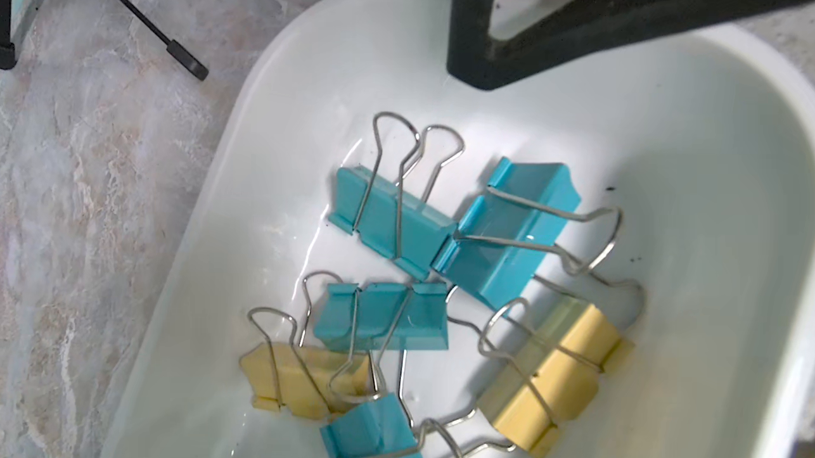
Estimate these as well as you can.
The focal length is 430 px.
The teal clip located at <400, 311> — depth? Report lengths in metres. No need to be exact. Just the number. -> 0.17
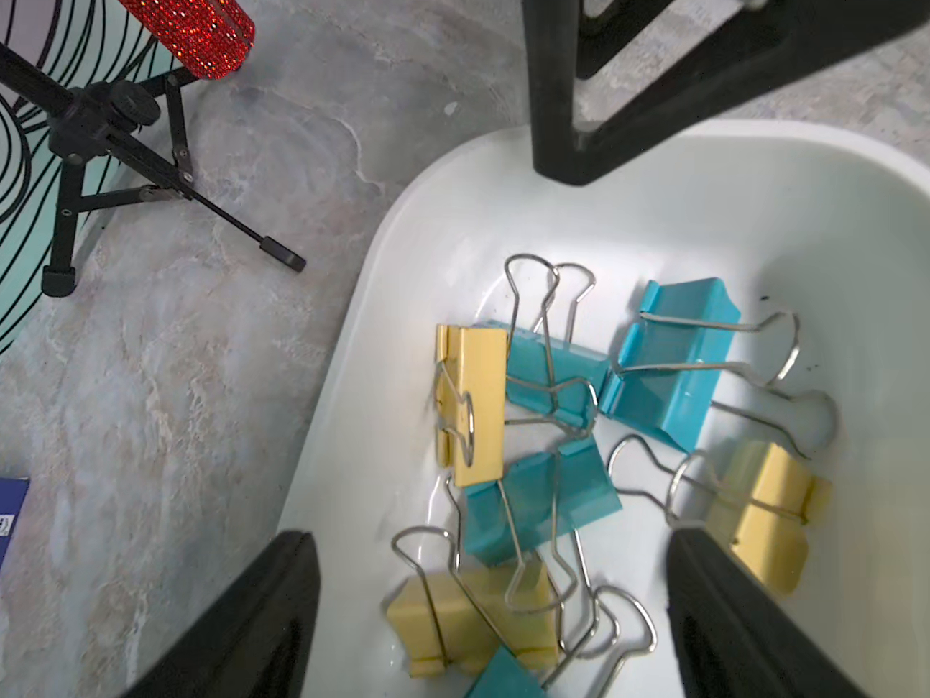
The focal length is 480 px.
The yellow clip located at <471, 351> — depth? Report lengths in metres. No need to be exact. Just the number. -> 0.18
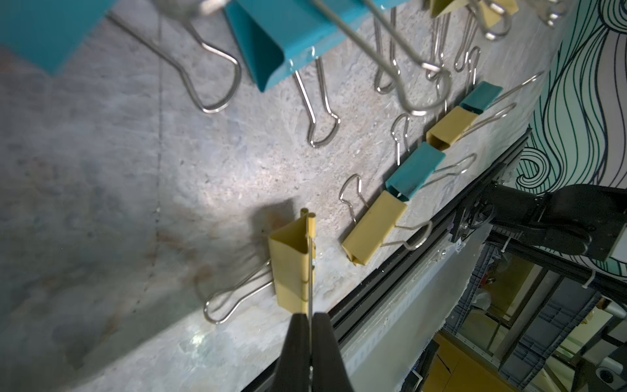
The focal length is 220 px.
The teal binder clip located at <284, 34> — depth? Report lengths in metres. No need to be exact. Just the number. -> 0.06
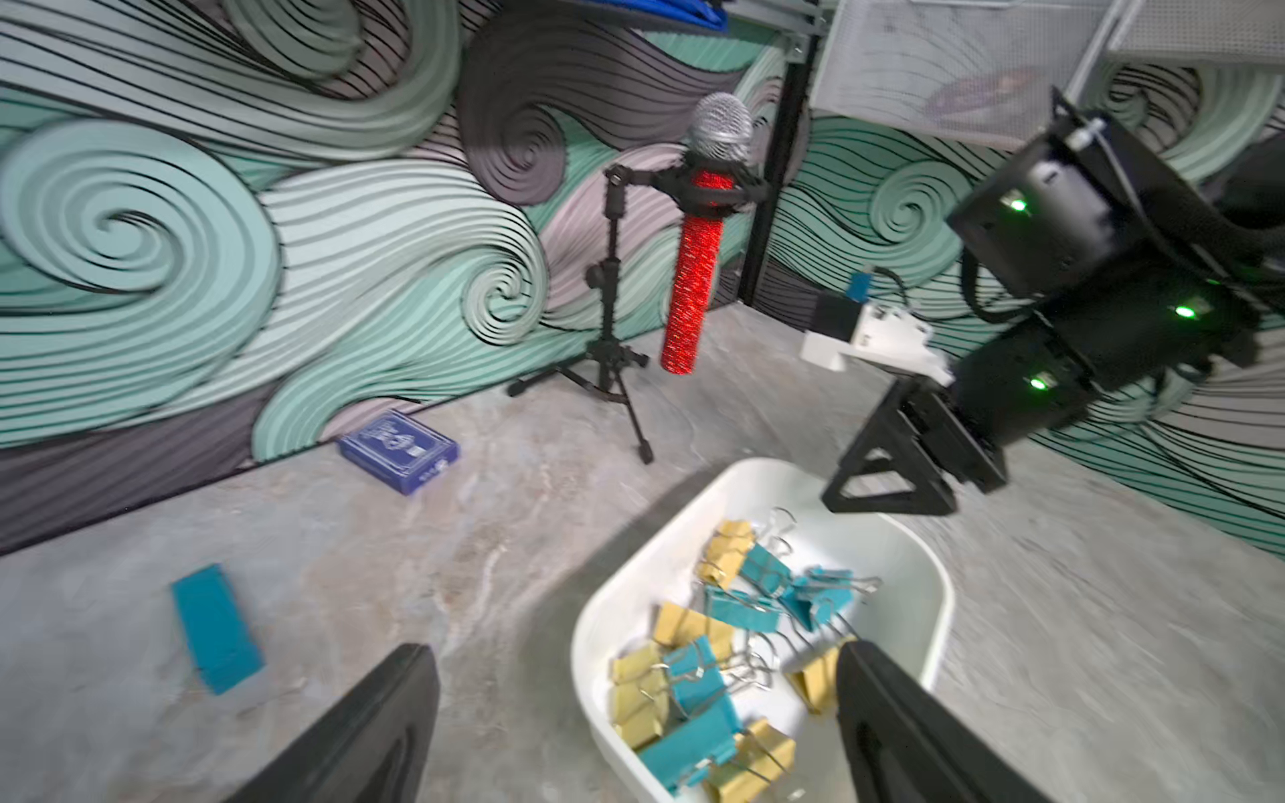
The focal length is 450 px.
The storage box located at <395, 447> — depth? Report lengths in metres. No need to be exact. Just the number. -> 0.41
